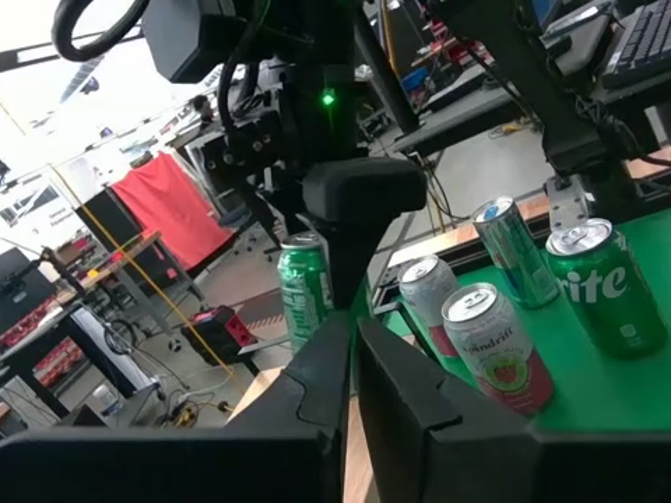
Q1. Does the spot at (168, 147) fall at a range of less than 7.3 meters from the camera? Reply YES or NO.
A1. YES

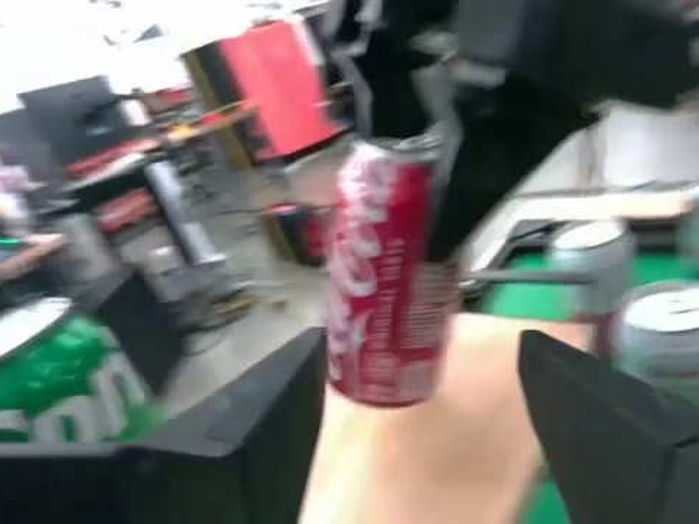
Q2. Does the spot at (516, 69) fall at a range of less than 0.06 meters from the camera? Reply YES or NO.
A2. NO

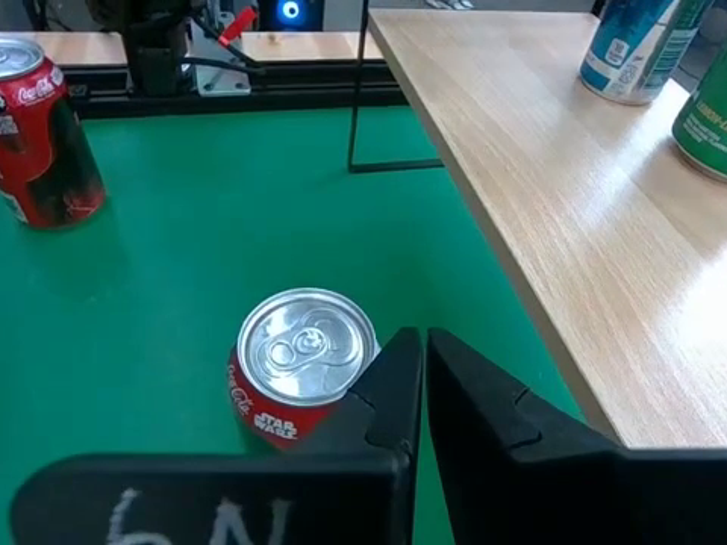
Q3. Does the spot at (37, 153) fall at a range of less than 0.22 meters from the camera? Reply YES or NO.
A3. NO

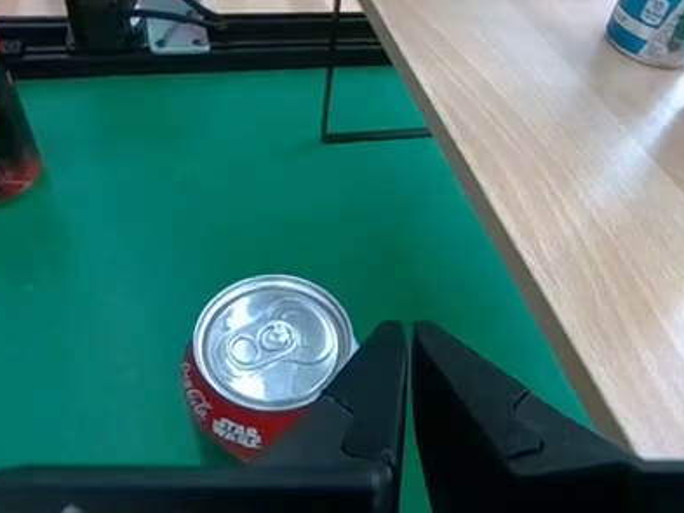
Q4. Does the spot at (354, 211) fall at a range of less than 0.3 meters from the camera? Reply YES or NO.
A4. NO

